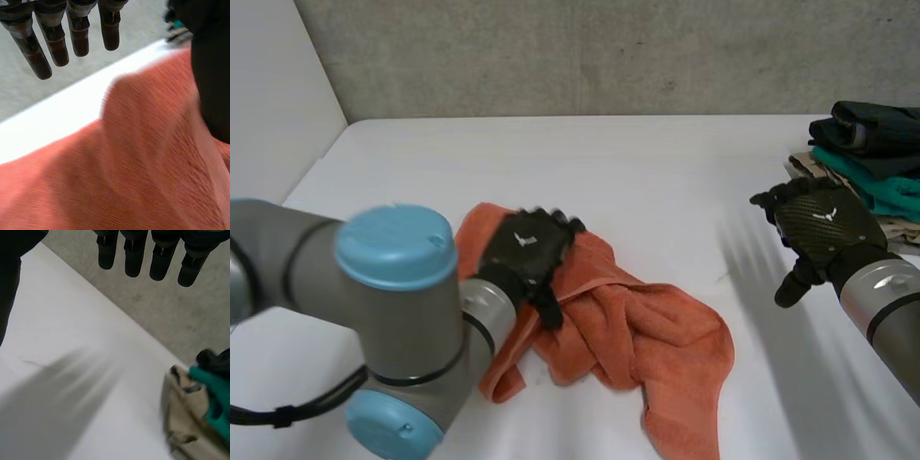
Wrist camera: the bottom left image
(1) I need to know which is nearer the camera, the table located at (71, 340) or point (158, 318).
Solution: The table located at (71, 340), by the look of it.
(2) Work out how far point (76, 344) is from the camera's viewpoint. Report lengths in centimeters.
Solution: Approximately 34.2cm.
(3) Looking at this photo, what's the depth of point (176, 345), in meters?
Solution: Estimated at 0.689m.
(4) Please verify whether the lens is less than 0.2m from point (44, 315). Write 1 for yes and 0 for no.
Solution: 0
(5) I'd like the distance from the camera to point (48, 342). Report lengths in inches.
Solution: The depth is 11.5in.
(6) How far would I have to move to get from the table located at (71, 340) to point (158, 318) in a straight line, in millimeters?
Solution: Estimated: 423mm.
